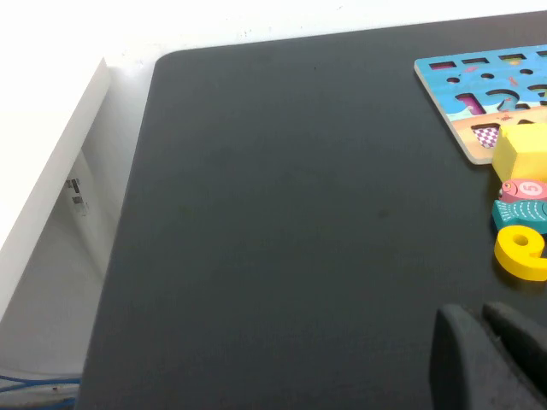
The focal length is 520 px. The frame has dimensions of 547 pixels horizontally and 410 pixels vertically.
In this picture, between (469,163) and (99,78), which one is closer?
(469,163)

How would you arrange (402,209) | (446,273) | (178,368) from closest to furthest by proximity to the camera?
(178,368), (446,273), (402,209)

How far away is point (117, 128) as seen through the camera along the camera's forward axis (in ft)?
2.258

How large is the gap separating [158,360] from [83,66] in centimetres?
43.6

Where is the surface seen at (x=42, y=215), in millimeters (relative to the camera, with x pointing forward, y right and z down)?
(458, -203, 5)

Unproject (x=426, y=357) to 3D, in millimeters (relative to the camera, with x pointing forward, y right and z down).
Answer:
(291, 84, 82)

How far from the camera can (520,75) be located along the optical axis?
1.668 feet

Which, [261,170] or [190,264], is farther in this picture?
[261,170]

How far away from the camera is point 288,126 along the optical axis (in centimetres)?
48.2

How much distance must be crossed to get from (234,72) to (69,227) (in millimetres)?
307

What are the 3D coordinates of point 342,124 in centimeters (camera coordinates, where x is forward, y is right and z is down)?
(47.8, 6.2, -7.9)

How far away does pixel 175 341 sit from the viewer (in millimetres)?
313

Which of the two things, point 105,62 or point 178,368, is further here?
point 105,62

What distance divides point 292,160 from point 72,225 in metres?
0.377

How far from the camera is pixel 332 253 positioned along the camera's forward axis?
1.171 feet

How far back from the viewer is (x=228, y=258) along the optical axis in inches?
14.22

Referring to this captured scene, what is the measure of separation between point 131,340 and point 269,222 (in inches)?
5.05

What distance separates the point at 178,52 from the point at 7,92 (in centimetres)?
19.6

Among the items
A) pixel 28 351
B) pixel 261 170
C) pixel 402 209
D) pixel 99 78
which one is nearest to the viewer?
pixel 402 209

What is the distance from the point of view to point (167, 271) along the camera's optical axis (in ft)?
1.171

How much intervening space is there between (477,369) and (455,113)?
0.420 metres

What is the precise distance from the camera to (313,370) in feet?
0.955

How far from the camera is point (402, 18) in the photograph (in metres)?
0.630
